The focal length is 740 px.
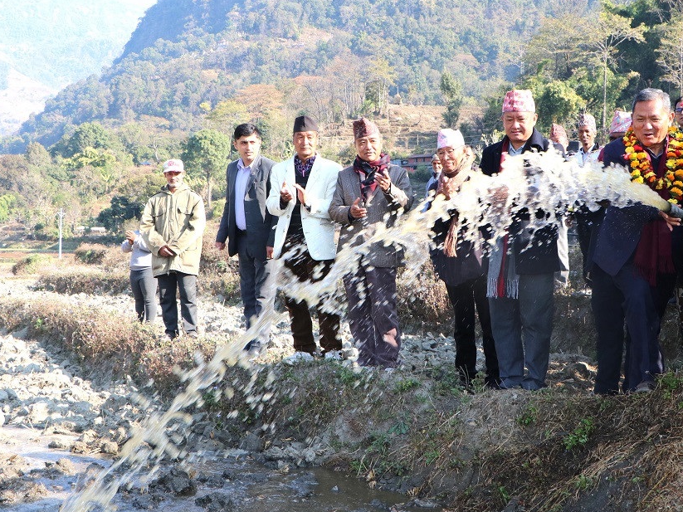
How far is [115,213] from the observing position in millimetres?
46285

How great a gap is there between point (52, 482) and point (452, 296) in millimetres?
3061

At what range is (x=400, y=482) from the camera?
475 centimetres

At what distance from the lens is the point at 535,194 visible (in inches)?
197

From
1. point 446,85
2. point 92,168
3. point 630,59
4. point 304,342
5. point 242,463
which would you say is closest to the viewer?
point 242,463

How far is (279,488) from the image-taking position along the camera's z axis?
4807 millimetres

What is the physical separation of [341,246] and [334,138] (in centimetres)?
7439

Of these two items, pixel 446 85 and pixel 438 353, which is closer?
pixel 438 353

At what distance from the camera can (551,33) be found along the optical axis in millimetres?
66445

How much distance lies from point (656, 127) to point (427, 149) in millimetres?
67278

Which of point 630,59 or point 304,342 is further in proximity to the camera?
point 630,59

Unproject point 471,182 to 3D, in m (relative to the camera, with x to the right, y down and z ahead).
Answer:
(0.92, -0.51, 5.14)

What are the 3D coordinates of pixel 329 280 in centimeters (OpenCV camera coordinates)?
(-9, 19, 592)

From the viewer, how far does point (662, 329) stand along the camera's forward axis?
5.90 meters

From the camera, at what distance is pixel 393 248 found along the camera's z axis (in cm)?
564

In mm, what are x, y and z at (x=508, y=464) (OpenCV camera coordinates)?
(982, 1226, 4305)

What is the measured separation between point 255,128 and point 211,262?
9.38 m

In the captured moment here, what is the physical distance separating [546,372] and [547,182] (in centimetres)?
133

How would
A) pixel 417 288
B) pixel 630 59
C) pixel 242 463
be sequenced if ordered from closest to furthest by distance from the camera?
pixel 242 463, pixel 417 288, pixel 630 59

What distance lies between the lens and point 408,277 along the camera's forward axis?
343 inches

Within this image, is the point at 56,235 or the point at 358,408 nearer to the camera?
the point at 358,408

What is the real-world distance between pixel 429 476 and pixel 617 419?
4.10 ft

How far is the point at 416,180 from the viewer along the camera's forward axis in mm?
44775
